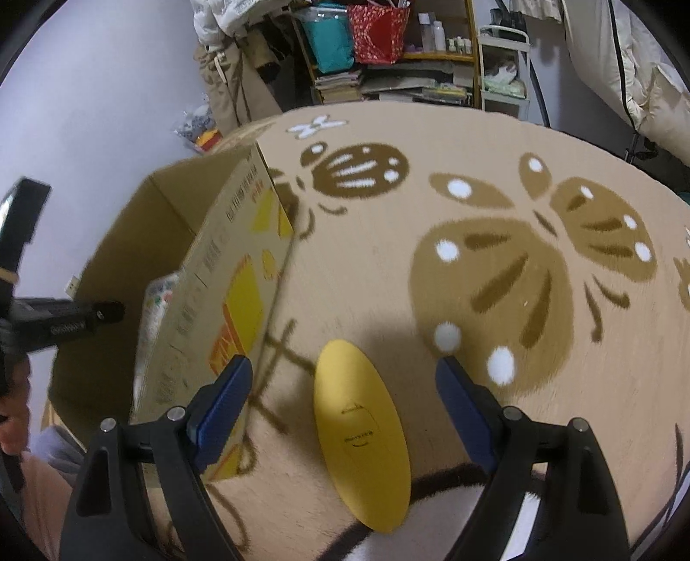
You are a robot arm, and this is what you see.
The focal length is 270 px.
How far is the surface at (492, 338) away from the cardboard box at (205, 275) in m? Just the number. 0.194
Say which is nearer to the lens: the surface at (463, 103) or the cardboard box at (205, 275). cardboard box at (205, 275)
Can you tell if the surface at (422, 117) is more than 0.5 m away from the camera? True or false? False.
